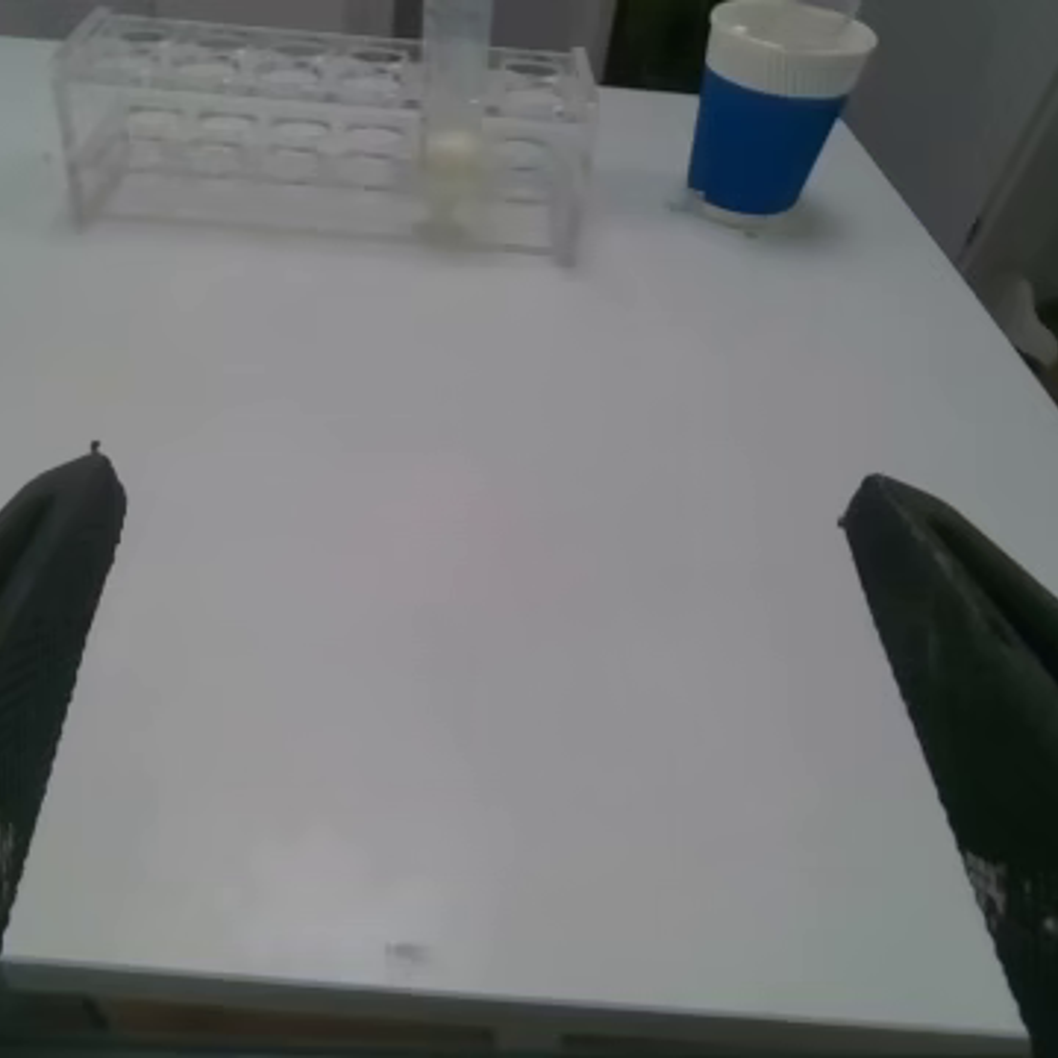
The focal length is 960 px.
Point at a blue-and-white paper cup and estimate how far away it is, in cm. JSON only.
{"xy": [786, 54], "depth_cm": 42.8}
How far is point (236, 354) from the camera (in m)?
0.382
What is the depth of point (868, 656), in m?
0.289
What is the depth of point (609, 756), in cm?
25.9
